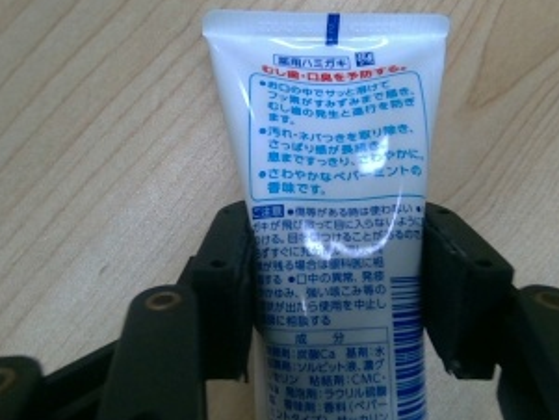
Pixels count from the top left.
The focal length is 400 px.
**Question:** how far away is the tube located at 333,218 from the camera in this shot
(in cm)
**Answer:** About 7.4 cm

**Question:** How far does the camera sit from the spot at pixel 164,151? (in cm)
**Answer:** About 11.0 cm

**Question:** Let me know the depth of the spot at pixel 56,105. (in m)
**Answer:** About 0.109 m

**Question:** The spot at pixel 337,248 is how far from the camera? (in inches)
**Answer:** About 2.9 in

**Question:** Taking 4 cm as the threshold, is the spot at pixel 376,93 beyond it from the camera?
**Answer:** Yes

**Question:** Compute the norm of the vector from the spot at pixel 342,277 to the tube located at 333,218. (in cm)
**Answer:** About 1.1 cm

